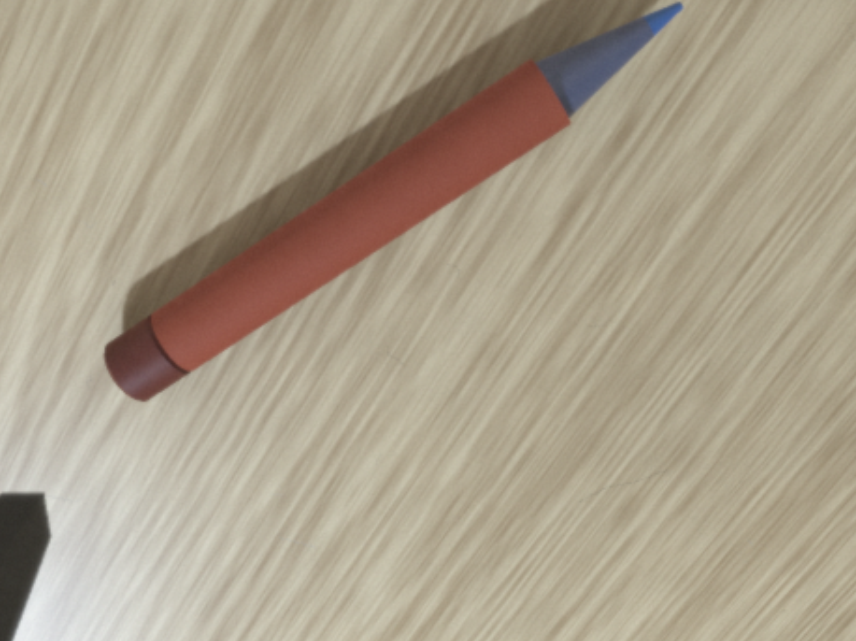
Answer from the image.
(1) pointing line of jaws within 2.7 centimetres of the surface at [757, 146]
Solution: no
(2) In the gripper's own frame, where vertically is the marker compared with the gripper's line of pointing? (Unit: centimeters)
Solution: Around 0.6 centimetres up, I think.
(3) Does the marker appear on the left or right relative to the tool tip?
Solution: It's left for the marker.
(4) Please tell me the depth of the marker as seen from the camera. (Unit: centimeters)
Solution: That's 19.4 centimetres.
